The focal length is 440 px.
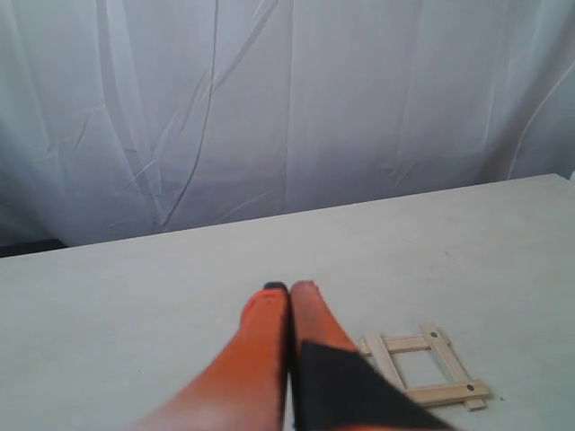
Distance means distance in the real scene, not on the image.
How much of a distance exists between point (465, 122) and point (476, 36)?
18.9 cm

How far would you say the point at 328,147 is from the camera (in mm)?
899

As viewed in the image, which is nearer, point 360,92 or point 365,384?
point 365,384

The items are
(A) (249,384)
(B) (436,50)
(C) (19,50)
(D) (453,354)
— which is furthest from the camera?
(B) (436,50)

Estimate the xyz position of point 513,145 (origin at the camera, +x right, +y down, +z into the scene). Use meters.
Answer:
(0.537, -0.117, 1.056)

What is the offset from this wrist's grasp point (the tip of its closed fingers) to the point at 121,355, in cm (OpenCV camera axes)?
(-18.8, 14.9, 38.5)

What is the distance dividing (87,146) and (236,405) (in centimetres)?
77.2

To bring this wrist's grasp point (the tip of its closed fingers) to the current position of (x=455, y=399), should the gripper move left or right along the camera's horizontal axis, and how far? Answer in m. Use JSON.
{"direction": "right", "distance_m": 0.174}

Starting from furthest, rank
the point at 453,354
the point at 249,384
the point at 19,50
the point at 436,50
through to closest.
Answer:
the point at 436,50, the point at 19,50, the point at 453,354, the point at 249,384

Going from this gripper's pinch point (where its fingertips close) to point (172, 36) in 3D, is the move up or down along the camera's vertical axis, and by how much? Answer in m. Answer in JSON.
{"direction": "up", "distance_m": 0.278}

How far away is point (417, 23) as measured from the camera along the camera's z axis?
0.802 metres

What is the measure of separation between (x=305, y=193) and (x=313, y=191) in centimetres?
1.8

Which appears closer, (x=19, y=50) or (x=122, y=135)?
(x=19, y=50)

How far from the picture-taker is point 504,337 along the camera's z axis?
0.563m

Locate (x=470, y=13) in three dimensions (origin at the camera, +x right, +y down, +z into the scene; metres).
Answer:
(0.339, -0.335, 0.823)

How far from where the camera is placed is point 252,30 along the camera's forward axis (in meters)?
0.719

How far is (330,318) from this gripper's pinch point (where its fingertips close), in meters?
0.027

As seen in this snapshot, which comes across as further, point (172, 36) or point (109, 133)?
point (109, 133)

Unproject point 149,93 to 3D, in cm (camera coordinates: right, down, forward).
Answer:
(-22.5, -16.7, 73.2)

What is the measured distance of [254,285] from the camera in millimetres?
622

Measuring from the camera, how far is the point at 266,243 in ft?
2.337

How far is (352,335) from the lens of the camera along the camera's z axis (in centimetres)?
55.1

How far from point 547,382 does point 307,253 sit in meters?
0.345

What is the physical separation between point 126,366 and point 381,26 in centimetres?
66.3

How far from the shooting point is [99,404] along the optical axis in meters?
0.450

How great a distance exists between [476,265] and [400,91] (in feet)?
1.214

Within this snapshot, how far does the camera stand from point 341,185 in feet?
3.158
